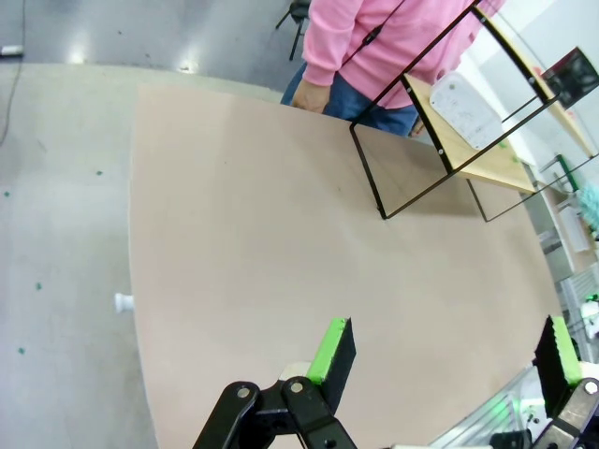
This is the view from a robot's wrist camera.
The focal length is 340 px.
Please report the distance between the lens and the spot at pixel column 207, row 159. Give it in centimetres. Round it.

It's 50 cm away.

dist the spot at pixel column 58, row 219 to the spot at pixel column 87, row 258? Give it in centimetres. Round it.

The distance is about 20 cm.

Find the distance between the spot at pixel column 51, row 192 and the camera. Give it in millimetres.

1053 mm.

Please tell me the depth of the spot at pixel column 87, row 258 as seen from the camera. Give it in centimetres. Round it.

It's about 107 cm away.

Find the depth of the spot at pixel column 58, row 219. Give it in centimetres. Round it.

It's about 104 cm away.

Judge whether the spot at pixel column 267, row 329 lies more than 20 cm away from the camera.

yep

